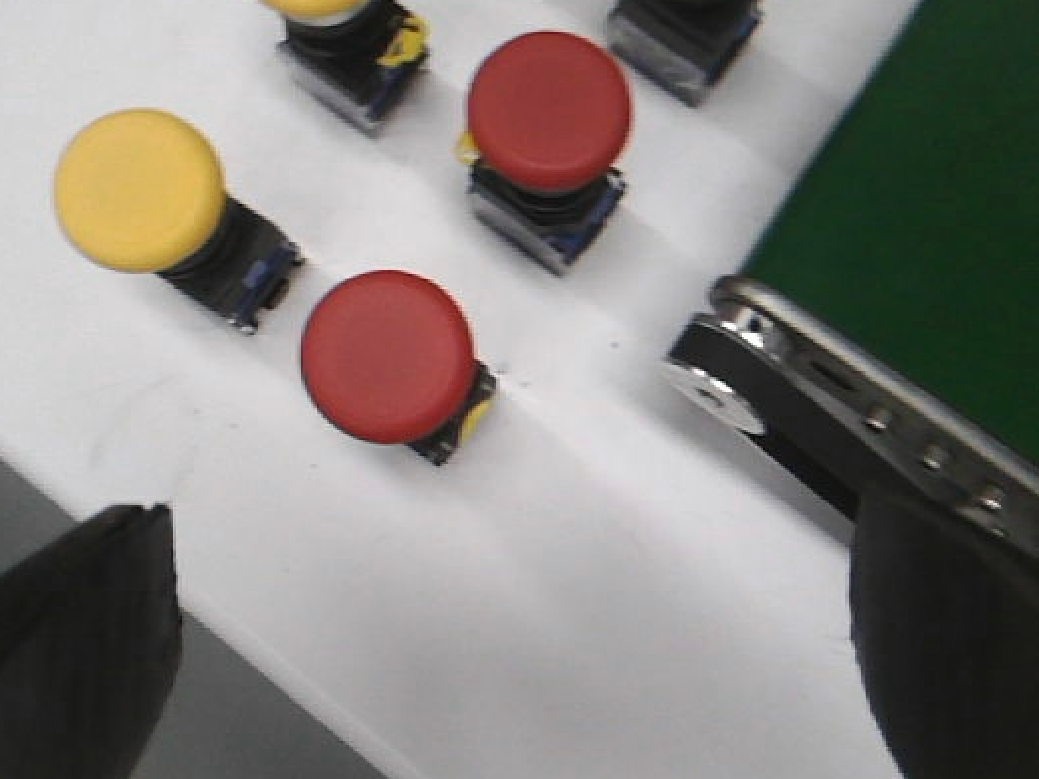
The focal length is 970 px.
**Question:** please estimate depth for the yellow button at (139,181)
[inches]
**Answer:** 8.5

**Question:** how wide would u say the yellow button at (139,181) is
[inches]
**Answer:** 1.5

